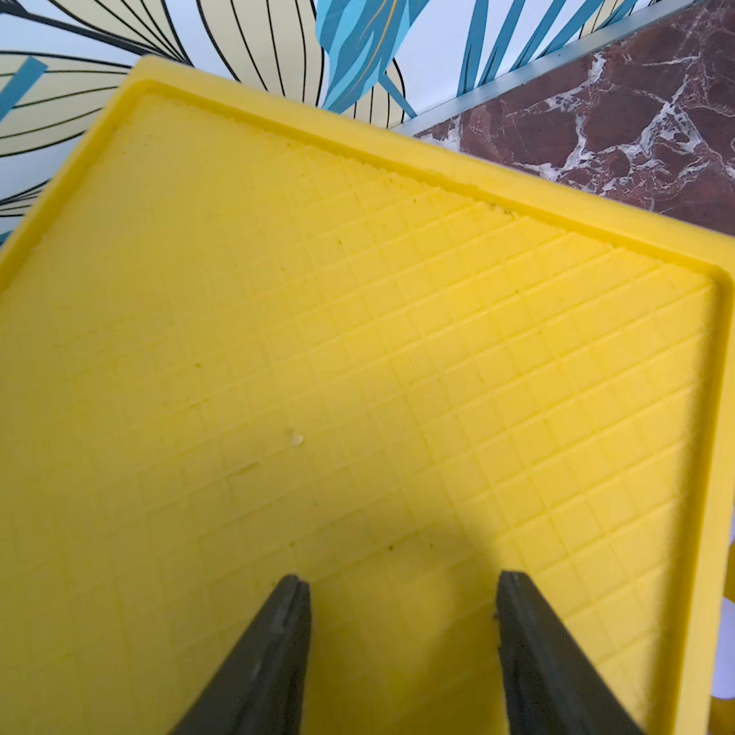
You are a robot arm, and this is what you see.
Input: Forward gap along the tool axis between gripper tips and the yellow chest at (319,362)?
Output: 4 cm
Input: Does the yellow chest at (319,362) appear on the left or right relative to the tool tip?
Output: left
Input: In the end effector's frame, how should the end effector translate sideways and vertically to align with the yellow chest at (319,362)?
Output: 2 cm to the left, 3 cm up
